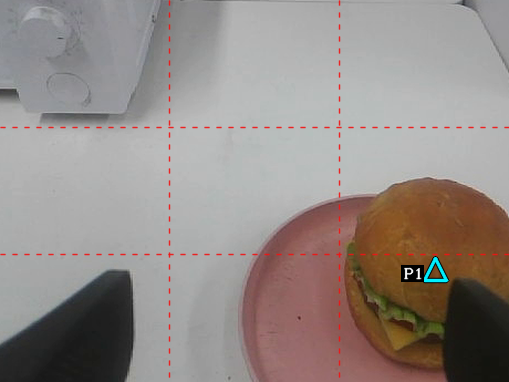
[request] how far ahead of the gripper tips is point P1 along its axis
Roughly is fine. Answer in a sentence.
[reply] Point P1 lies ahead of the gripper tips, along the gripper axis, by 17 cm.
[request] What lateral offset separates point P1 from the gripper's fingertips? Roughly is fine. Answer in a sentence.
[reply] The arm's lateral step to align the jaws with point P1 is 8 cm right.
